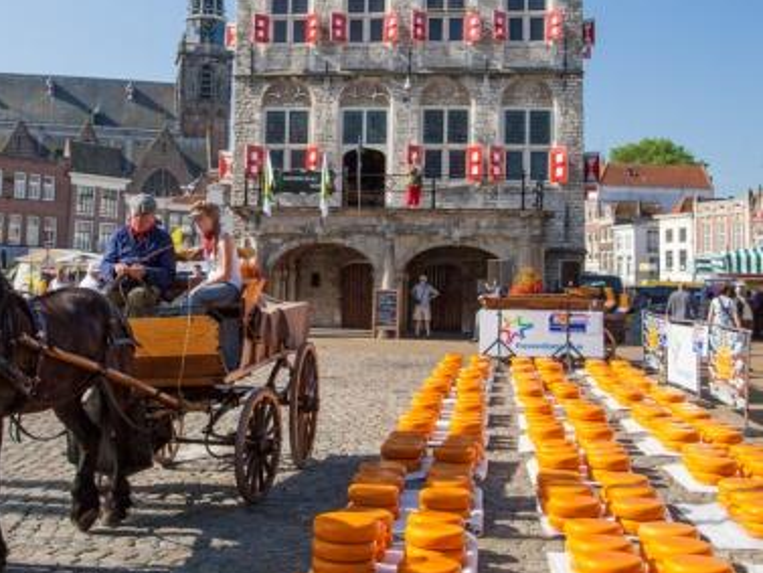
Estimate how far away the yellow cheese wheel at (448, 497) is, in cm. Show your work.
Endpoints: (418, 492), (472, 503)
Real span ≈ 33.0 cm
Apparent span = √((472 − 418)² + (503 − 492)²) = 55 px
Focal length ≈ 1040 px
Depth = focal length × real span ÷ apparent span = 1040 × 33.0 ÷ 55 = 624.0 cm
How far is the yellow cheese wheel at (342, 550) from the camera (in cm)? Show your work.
Endpoints: (311, 546), (372, 553)
Real span ≈ 31.8 cm
Apparent span = √((372 − 311)² + (553 − 546)²) = 61 px
Depth = focal length × real span ÷ apparent span = 1040 × 31.8 ÷ 61 = 542.2 cm
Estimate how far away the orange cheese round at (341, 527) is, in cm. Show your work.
Endpoints: (312, 527), (377, 527)
Real span ≈ 34.4 cm
Apparent span = 377 − 312 = 65 px
Depth = focal length × real span ÷ apparent span = 1040 × 34.4 ÷ 65 = 550.4 cm
